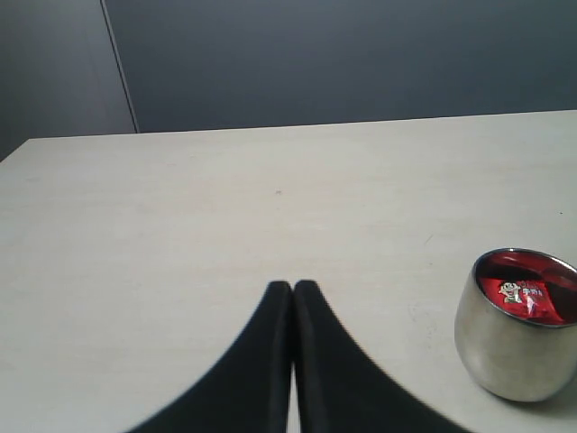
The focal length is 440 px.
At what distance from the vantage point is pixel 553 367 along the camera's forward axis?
0.885 feet

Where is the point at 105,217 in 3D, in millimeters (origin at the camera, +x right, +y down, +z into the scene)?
(-213, 25, 522)

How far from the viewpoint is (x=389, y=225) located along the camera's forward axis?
1.572 feet

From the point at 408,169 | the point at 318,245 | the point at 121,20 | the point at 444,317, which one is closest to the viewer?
the point at 444,317

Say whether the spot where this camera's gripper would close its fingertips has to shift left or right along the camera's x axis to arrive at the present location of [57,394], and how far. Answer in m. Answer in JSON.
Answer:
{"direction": "left", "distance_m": 0.168}

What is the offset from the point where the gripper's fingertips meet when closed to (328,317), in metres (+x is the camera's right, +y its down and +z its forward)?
(0.007, -0.006, -0.026)

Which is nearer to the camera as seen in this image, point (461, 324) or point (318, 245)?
point (461, 324)

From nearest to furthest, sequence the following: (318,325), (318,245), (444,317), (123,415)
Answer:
(318,325) → (123,415) → (444,317) → (318,245)

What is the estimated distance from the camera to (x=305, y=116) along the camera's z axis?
1.01m

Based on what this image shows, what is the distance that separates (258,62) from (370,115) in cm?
27.8

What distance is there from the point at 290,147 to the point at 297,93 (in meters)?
0.35

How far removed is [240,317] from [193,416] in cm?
32.4

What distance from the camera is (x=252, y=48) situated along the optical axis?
92.0 centimetres

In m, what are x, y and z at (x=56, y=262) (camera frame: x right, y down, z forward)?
(-0.233, 0.067, 0.454)

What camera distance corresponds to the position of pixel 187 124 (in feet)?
3.34

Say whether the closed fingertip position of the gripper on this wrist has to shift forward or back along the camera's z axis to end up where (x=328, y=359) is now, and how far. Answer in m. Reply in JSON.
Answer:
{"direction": "back", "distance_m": 0.040}

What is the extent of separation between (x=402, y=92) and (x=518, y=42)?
242 mm

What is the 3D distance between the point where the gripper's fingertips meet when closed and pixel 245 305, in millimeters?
278

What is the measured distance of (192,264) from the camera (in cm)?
43.9

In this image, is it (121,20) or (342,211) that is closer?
(342,211)

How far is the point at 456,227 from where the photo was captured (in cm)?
46.9

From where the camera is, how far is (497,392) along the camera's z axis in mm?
294

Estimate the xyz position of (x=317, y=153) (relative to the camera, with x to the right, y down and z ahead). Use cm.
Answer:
(4.4, -6.1, 63.5)

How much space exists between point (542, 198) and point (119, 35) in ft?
2.67

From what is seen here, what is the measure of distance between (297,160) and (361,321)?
303 millimetres

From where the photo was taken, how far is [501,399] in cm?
29.8

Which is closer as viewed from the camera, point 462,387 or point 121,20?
point 462,387
